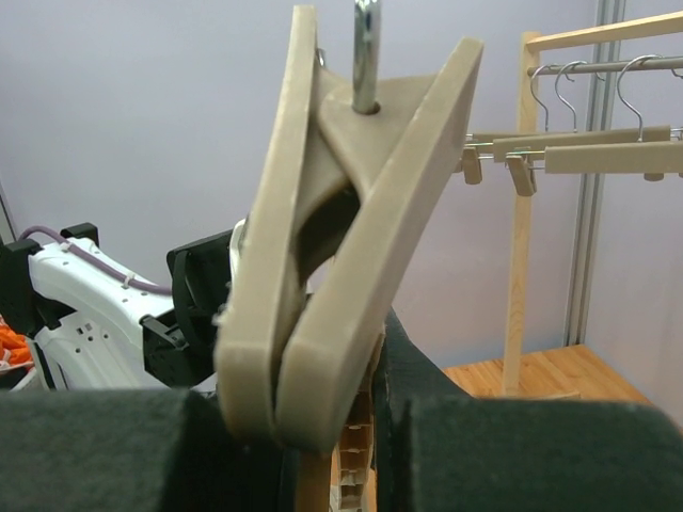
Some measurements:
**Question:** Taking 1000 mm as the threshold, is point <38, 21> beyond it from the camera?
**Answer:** no

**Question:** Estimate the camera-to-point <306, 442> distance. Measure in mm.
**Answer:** 63 mm

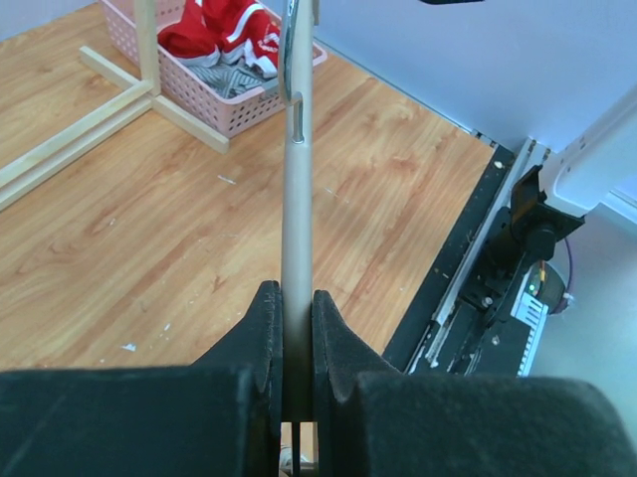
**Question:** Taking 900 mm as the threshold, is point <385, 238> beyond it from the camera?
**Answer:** no

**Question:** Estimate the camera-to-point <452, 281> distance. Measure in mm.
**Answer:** 586 mm

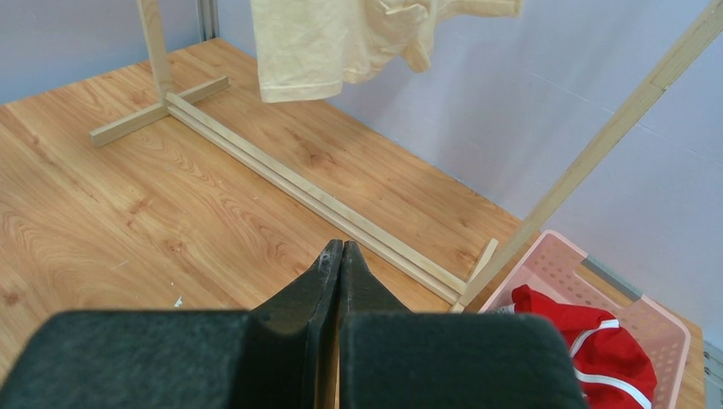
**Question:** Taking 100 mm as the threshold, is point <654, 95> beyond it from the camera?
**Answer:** yes

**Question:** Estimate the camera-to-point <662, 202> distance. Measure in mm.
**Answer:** 512 mm

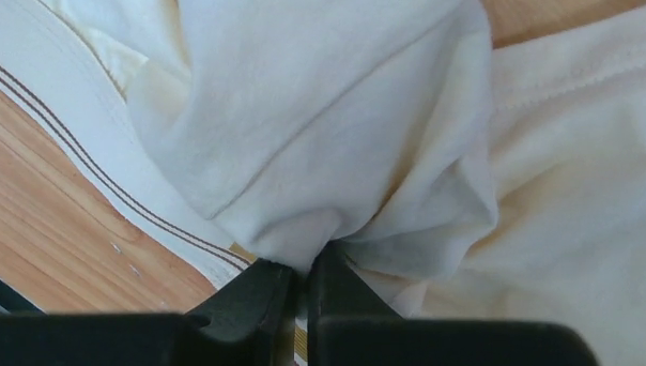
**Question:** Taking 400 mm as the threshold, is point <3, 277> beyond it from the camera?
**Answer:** no

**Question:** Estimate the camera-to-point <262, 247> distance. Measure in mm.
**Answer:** 115 mm

